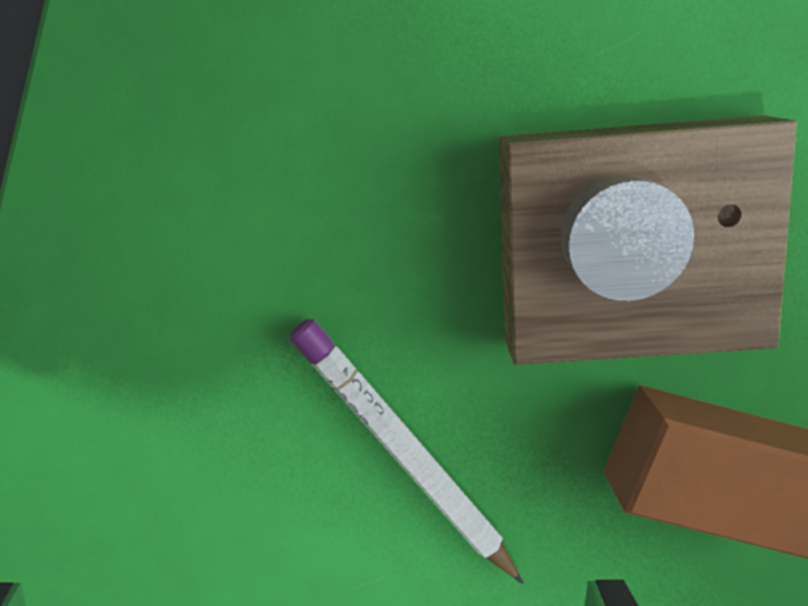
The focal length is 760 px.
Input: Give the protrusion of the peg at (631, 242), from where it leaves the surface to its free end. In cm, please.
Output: 1.0 centimeters
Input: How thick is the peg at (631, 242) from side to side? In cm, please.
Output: 2.8 centimeters
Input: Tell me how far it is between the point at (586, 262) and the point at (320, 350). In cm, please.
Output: 7.2 centimeters
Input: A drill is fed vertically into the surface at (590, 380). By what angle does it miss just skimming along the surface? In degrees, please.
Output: 90 degrees
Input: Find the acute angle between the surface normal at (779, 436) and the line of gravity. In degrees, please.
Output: 90 degrees
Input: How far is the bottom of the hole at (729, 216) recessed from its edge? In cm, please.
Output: 0.4 centimeters
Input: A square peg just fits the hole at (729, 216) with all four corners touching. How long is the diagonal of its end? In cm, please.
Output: 0.6 centimeters
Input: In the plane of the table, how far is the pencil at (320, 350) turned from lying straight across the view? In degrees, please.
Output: 52 degrees
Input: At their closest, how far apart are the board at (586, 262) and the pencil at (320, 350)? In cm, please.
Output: 3.6 centimeters
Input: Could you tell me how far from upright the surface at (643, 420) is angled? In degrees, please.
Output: 0 degrees
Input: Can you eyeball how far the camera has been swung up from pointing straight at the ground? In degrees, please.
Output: 18 degrees
